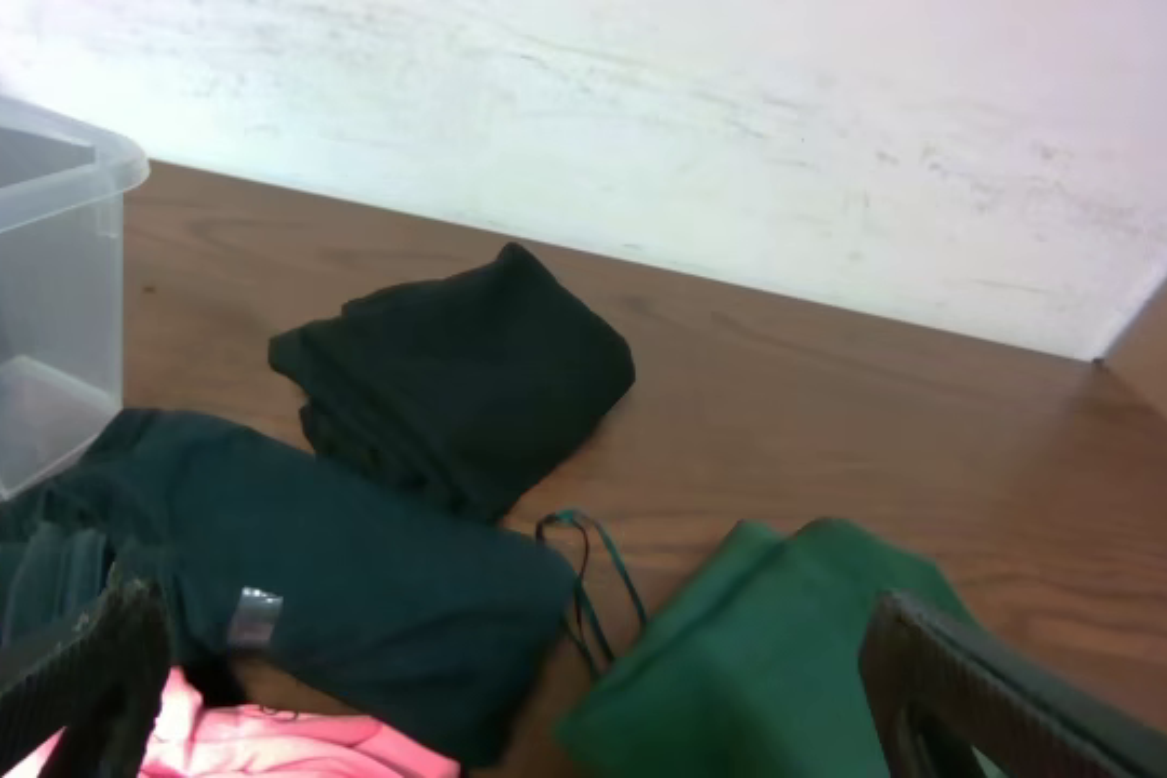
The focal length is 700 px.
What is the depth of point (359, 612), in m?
0.230
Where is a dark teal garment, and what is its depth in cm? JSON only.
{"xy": [422, 593], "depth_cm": 24.3}
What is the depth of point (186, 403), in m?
0.364
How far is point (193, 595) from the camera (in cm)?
21.6
